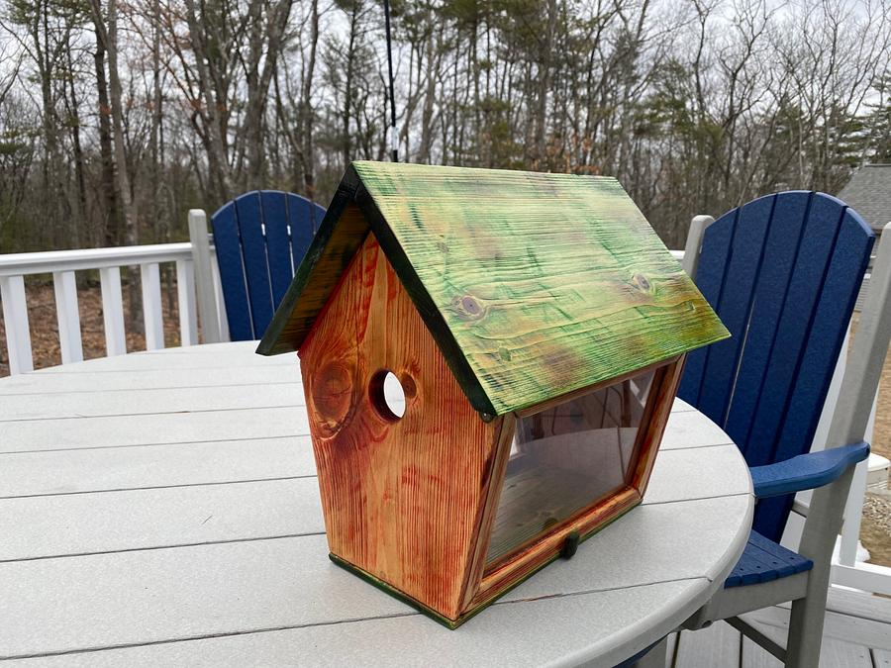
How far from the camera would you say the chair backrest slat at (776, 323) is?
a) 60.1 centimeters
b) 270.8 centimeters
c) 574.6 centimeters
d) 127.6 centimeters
d) 127.6 centimeters
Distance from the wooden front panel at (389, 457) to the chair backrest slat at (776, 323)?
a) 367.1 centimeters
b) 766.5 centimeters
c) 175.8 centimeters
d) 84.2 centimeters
d) 84.2 centimeters
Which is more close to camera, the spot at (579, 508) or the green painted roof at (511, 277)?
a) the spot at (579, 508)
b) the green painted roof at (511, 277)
b) the green painted roof at (511, 277)
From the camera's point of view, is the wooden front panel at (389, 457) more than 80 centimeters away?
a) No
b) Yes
a) No
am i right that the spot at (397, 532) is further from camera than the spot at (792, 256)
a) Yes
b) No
b) No
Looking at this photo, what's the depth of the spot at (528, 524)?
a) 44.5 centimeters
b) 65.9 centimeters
b) 65.9 centimeters
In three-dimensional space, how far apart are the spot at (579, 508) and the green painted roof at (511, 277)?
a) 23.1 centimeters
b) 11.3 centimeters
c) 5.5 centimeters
a) 23.1 centimeters
